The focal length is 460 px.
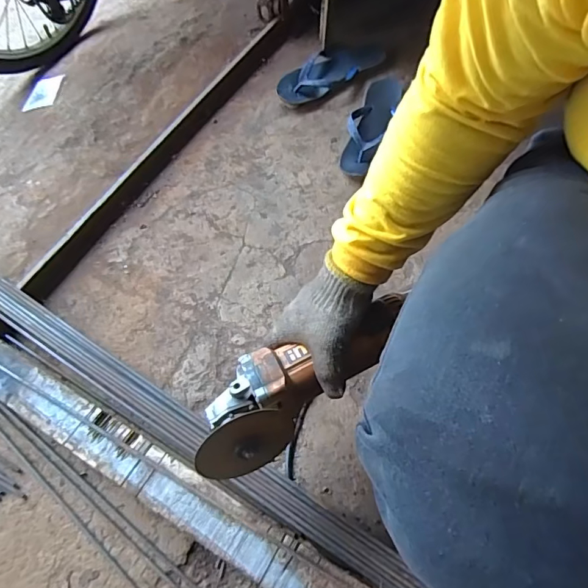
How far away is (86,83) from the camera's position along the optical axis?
0.974m

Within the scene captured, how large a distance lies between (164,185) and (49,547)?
55.0cm

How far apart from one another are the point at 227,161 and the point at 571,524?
0.759m

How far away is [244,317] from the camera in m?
0.664

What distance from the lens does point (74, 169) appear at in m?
0.834

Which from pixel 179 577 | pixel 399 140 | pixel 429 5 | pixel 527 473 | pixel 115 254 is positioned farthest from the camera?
pixel 429 5

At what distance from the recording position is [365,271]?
43.6 cm

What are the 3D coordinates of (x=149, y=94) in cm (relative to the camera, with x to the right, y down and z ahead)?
(-29.0, -40.1, 91.7)

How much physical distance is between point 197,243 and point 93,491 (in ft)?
1.238

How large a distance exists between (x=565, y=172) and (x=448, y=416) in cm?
23.5

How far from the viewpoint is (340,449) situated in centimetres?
57.6

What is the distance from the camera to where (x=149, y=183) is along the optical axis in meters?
0.783

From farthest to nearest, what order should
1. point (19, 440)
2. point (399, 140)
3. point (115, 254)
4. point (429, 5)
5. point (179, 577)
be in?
point (429, 5)
point (115, 254)
point (19, 440)
point (179, 577)
point (399, 140)

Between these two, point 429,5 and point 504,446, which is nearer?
point 504,446

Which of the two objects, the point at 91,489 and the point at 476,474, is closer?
the point at 476,474

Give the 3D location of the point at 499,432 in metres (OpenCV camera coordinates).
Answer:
(0.073, 0.049, 0.162)

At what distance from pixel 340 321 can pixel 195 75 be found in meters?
0.719

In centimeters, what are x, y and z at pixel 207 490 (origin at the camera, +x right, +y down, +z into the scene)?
(-9.8, 22.2, 51.5)

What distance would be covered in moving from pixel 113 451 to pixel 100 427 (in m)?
0.035

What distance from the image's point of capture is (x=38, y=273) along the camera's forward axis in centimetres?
68.8

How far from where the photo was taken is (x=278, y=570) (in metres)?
0.476

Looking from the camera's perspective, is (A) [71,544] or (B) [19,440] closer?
(A) [71,544]

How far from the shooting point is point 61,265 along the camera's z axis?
70.9 cm
